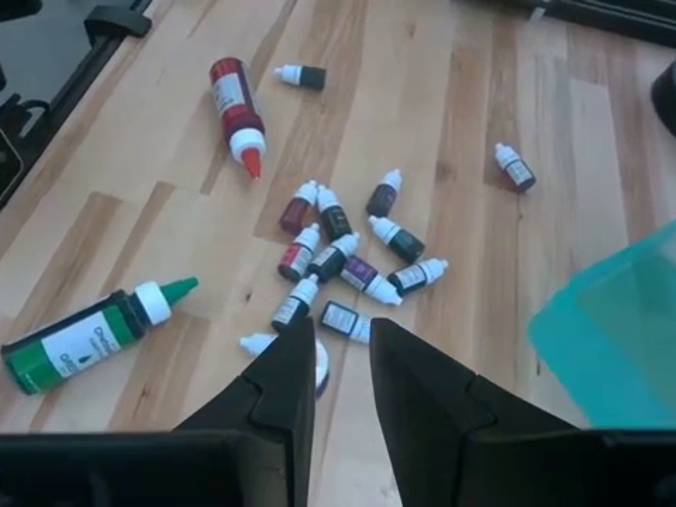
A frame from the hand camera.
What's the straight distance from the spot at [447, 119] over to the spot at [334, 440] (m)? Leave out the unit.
0.315

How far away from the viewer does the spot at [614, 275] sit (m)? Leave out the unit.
0.393

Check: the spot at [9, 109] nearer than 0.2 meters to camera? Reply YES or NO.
NO

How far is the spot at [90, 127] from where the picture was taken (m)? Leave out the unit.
0.371

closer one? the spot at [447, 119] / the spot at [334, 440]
spot at [334, 440]

